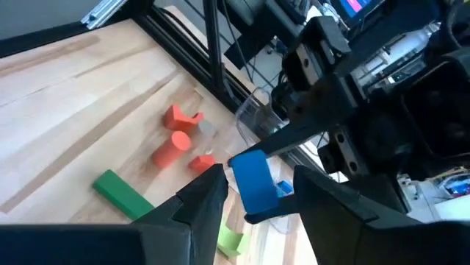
**Question:** Moving at the same steady speed straight from the camera, which could the gripper reach first, the small blue block @ (248, 164) or the green block @ (110, 185)? Format: JSON
**Answer:** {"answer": "the small blue block"}

**Question:** Once the photo is flipped top to bottom, which side of the frame holds the green block @ (110, 185), right or left? Format: JSON
**Answer:** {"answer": "left"}

**Question:** Suppose the green block @ (110, 185) gets towed away from the small blue block @ (248, 164). Which side of the green block @ (110, 185) is at the back, left or right? Format: JSON
**Answer:** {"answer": "right"}

